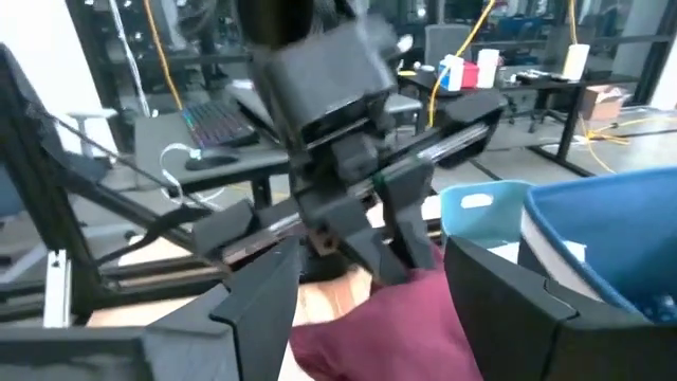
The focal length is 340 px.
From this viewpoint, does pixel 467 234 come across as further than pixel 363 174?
Yes

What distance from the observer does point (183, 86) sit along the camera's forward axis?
3.164m

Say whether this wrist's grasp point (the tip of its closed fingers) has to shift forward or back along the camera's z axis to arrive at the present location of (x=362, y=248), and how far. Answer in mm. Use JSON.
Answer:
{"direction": "forward", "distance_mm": 55}

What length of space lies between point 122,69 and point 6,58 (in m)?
3.137

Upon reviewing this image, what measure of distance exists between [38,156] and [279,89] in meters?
0.406

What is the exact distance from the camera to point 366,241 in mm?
165

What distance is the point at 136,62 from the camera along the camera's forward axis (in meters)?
2.945

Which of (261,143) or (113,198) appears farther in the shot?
(261,143)

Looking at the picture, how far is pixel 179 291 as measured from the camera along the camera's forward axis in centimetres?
52.1

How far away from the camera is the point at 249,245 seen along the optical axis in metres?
0.178

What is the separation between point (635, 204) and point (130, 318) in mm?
613

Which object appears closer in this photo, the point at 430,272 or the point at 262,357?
the point at 262,357

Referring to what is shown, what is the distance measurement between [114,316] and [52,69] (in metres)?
2.884

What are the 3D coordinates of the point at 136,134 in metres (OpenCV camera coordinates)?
(-0.615, -0.172, 1.019)

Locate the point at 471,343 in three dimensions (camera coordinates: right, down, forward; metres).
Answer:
(0.033, 0.039, 0.089)

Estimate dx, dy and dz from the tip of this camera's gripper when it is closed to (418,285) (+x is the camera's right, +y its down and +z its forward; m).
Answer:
(0.021, 0.020, 0.036)

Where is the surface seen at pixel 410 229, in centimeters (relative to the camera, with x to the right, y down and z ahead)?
(3.2, 1.7, 16.2)

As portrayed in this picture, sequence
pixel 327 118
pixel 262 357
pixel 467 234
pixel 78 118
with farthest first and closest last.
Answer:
pixel 78 118 > pixel 467 234 > pixel 327 118 > pixel 262 357

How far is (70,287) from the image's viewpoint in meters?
0.456

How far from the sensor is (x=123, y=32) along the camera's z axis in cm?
281.8

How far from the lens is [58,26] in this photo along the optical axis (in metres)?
2.448

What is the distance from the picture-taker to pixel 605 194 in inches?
11.56

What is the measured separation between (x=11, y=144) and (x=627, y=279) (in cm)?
65.8

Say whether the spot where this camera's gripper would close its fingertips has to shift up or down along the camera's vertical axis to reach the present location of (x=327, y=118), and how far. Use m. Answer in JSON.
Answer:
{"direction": "up", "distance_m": 0.050}

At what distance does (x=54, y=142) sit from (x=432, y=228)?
22.75 inches

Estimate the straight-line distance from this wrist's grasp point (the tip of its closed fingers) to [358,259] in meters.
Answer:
0.062

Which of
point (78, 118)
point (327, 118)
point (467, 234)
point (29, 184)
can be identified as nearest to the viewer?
point (327, 118)
